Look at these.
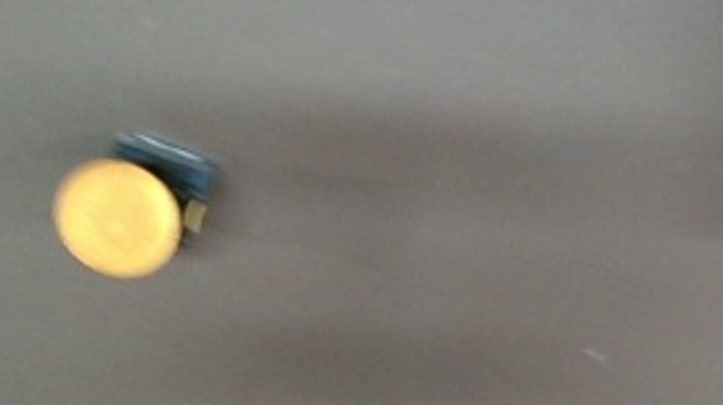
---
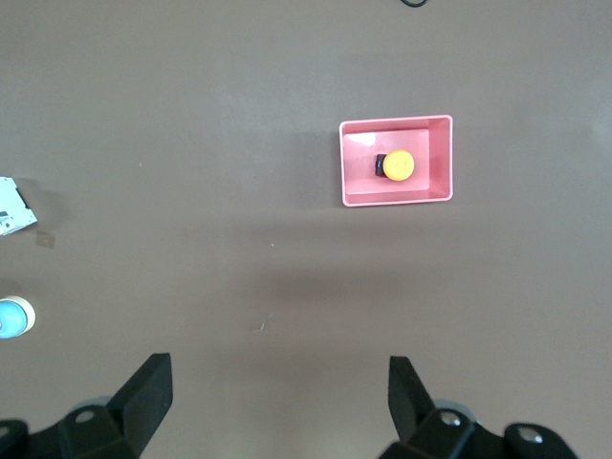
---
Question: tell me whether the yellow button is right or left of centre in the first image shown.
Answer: left

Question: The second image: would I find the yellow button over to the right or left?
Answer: right

